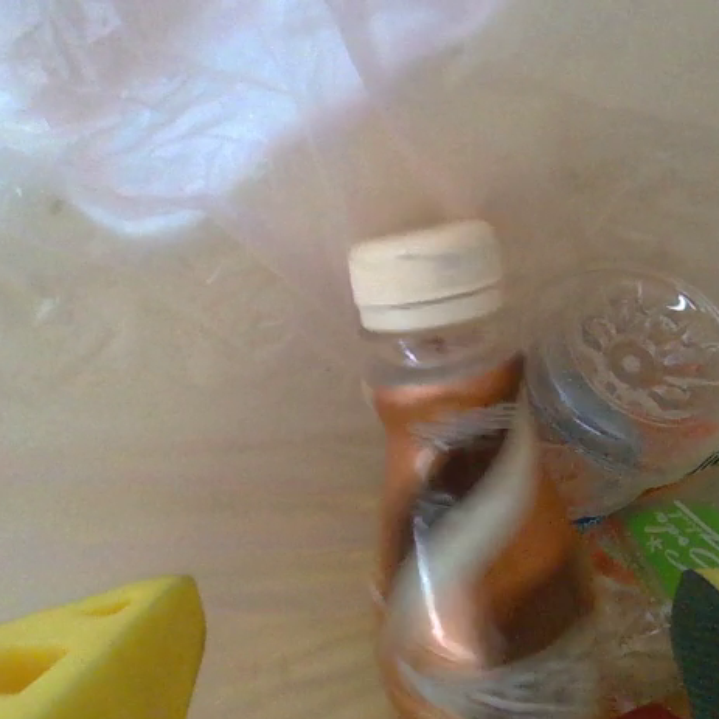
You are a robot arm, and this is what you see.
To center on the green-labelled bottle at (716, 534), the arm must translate right.
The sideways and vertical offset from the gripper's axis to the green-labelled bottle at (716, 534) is 0.093 m to the right and 0.063 m down.
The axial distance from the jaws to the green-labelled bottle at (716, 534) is 0.088 m.
